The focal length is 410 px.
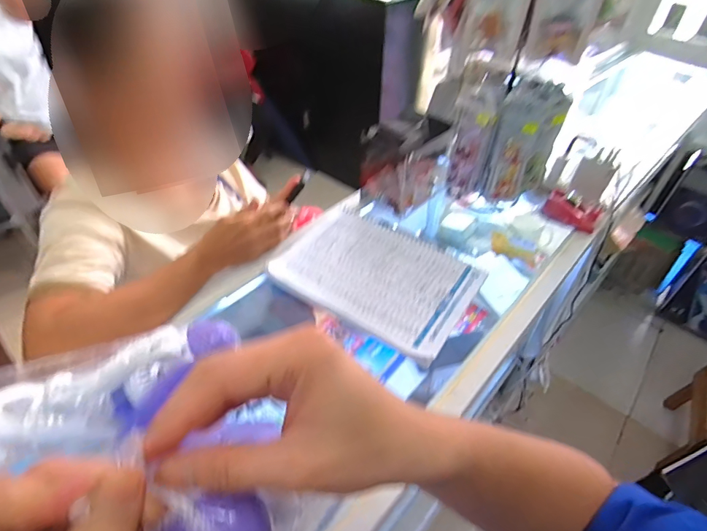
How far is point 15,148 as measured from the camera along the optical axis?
1.979m

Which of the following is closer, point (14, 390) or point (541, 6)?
point (14, 390)

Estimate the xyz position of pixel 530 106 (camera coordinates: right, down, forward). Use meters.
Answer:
(0.269, -0.240, 0.617)

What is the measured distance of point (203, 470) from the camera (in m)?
0.182

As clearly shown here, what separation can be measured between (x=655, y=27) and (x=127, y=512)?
2.490 m

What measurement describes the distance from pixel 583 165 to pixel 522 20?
36.0cm

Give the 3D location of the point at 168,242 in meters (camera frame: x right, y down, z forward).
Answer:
(-0.300, -0.037, 0.693)

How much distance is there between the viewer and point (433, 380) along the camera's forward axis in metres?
0.843

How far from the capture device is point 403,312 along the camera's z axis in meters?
0.590

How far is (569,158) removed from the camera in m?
0.800

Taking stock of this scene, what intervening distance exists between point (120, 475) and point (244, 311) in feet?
2.427

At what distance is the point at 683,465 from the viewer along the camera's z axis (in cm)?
104.6

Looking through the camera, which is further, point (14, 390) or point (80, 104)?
point (80, 104)

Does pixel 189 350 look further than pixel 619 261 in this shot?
No

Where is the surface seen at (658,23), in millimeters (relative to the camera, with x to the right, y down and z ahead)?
(1366, -1083, 1805)

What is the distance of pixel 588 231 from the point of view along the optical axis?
730 mm

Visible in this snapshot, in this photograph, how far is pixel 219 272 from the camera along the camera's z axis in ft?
2.079

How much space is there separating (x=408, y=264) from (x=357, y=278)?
0.292ft

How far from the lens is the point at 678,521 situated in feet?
0.850

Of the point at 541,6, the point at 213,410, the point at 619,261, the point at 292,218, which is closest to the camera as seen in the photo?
the point at 213,410

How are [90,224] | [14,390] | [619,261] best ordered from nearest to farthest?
1. [14,390]
2. [90,224]
3. [619,261]

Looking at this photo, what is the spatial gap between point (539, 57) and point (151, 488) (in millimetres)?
616

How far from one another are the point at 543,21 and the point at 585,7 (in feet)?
0.162
